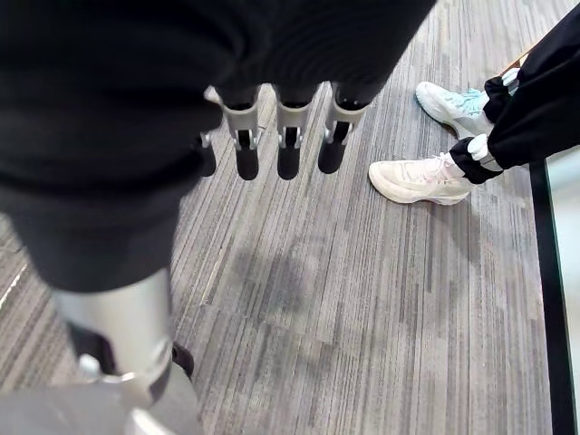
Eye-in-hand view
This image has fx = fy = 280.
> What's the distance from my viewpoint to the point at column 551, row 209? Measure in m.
I'd say 0.866 meters.
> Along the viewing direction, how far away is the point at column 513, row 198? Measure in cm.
85.4 centimeters or so.
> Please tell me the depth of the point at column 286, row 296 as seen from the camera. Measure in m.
About 0.590 meters from the camera.
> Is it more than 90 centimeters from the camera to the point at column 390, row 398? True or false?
false
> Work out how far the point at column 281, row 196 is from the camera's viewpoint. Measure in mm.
I'd say 662 millimeters.
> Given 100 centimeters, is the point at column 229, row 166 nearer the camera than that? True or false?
true
